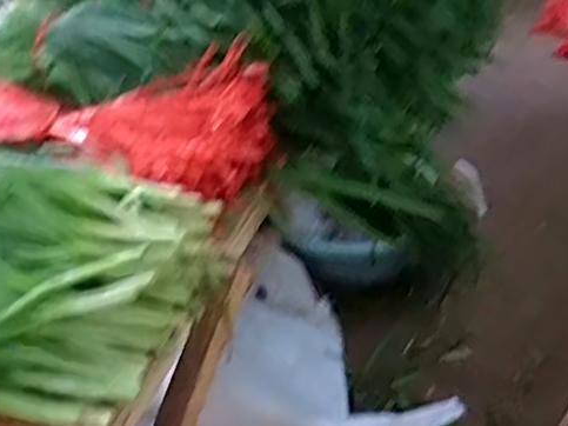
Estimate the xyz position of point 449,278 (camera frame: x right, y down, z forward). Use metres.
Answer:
(0.247, 0.097, 1.020)

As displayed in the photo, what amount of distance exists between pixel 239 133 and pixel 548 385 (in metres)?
0.699

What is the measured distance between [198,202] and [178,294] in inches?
2.31

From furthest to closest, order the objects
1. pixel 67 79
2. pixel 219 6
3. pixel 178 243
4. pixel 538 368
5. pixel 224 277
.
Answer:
pixel 538 368 > pixel 67 79 > pixel 219 6 > pixel 224 277 > pixel 178 243

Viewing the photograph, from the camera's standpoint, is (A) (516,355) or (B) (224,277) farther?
(A) (516,355)

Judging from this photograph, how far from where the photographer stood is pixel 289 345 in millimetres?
856

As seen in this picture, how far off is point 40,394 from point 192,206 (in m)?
0.137

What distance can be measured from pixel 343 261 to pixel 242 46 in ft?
1.774

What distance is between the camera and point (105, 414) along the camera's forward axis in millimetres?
355

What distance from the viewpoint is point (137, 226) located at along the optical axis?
38.8 cm

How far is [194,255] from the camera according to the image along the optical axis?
400 millimetres

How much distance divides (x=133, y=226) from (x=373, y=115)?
0.264 metres

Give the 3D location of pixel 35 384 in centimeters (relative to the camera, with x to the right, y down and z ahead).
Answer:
(-14.1, 9.7, 38.5)

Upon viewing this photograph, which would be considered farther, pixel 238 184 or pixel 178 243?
pixel 238 184

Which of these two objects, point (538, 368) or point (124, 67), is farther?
point (538, 368)

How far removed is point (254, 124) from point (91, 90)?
0.191 metres

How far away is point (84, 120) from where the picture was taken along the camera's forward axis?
1.848 ft

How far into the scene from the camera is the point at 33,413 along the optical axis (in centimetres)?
37.1

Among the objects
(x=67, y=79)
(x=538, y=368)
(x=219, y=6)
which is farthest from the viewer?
(x=538, y=368)

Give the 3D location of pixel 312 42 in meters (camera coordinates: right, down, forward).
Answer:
(0.023, -0.141, 0.565)

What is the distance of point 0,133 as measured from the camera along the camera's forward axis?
0.623 meters

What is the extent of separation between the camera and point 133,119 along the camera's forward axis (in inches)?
23.49

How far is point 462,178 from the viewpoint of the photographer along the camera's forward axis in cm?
101.8
